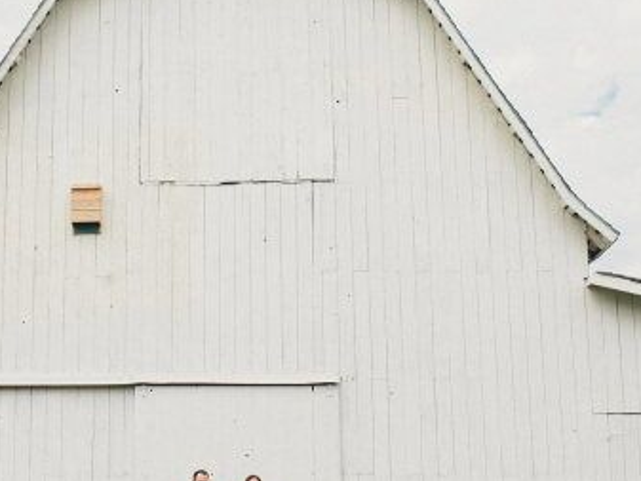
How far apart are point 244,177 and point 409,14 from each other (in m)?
2.84

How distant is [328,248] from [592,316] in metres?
3.11

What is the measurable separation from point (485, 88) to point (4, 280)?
6042 mm

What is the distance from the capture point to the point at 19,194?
42.6 feet

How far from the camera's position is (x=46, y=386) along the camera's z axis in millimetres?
12652

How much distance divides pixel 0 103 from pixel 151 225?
2324mm

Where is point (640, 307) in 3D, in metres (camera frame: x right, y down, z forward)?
(3.62, 0.75, 13.40)

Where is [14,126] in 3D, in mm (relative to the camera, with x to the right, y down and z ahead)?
(-3626, -1352, 13066)

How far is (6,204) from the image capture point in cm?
1294

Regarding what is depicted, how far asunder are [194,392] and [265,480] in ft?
4.08

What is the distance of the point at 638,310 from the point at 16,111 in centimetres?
758

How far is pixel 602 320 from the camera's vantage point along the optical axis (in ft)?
43.9

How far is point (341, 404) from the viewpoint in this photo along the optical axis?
12941 mm

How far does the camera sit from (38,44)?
43.3 feet

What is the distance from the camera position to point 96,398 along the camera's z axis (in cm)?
1272

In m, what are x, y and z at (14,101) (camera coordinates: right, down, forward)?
(-3.64, -1.65, 13.09)

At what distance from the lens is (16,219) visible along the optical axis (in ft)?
42.4

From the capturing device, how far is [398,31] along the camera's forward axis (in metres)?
13.7
